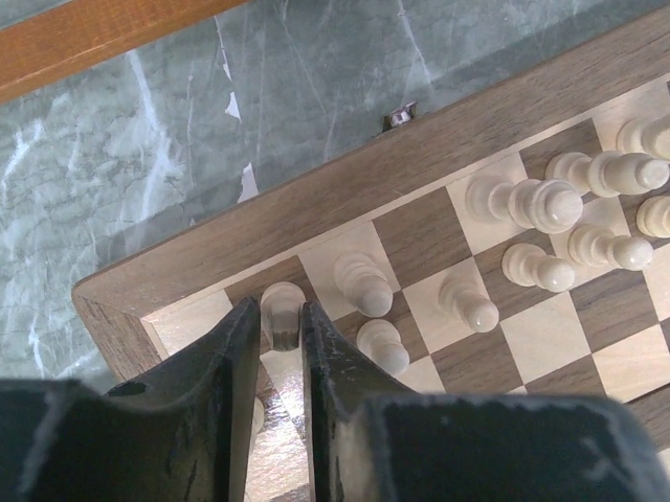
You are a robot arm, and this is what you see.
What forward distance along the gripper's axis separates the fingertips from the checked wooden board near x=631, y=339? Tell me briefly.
About 10 millimeters, forward only.
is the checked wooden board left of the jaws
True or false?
false
